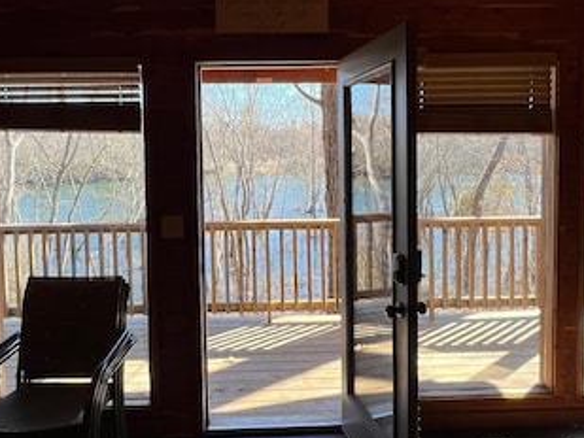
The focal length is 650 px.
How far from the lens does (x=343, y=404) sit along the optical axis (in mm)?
3406

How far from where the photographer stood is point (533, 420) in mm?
3511

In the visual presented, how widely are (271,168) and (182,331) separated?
329 centimetres

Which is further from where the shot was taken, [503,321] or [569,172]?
[503,321]

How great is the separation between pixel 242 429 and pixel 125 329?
843 mm

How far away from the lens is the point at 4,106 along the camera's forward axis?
3116 millimetres

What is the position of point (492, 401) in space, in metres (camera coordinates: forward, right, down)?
(3.48, 1.04, 0.94)

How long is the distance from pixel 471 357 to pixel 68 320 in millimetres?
2711

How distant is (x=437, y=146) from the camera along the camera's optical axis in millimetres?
4959

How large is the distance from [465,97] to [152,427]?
7.56 feet

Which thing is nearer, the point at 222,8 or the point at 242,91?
the point at 222,8

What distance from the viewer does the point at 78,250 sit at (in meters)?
4.72

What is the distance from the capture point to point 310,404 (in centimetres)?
380

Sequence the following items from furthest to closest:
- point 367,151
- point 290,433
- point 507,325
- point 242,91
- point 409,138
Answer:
point 242,91
point 507,325
point 290,433
point 367,151
point 409,138

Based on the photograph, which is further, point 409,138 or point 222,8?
point 222,8

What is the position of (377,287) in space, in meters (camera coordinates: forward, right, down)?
(2.86, 0.37, 0.29)

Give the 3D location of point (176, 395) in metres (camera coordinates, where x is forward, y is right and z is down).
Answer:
(3.34, -0.59, 0.89)

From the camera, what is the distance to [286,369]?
4.36m

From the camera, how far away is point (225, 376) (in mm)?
4251

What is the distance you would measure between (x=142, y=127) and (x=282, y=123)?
3.32 meters

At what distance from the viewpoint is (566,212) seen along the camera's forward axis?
3361 mm

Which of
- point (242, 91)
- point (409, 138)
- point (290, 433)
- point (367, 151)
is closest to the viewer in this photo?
point (409, 138)

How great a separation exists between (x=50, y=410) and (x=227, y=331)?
8.00 feet
